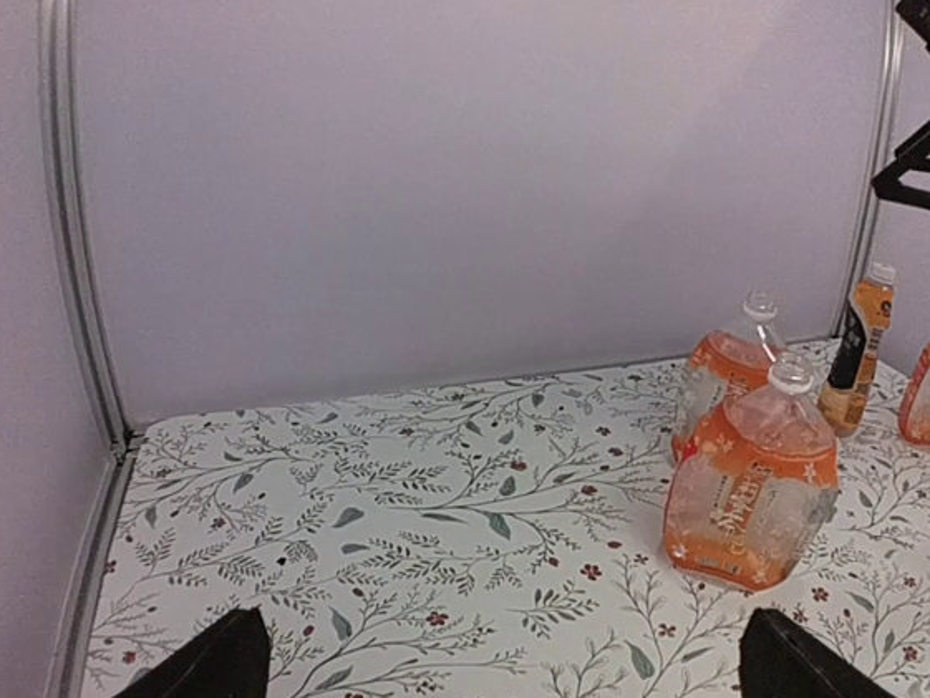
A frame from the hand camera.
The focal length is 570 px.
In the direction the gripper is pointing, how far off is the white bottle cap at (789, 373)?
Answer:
~24.2 centimeters.
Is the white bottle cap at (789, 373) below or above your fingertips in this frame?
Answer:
Above.
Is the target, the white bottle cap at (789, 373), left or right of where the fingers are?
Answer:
Right.
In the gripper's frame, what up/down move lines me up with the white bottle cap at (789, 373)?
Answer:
6.6 centimeters down.
